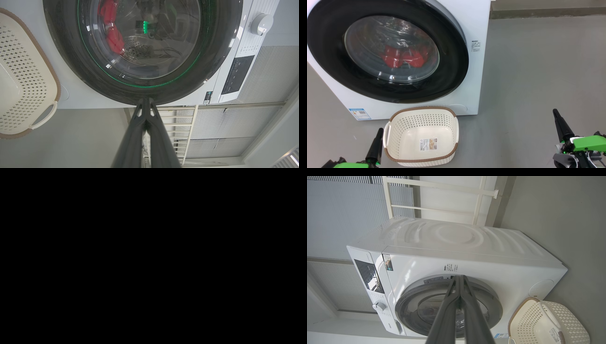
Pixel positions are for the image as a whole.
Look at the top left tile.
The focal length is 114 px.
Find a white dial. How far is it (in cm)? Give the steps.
Location: (261, 23)
Endpoints: (259, 35), (264, 13)
Size in pixels = √((264 − 259)² + (35 − 13)²) = 23 px
Actual size ≈ 5.4 cm
Distance from the camera = focal length × actual size ÷ size in pixels = 114 × 5.4 ÷ 23 = 26.8 cm
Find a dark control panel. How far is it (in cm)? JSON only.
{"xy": [236, 74], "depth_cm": 37.8}
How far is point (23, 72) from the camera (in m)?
0.376
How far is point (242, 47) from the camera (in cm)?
32.7
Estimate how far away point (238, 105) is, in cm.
161.7
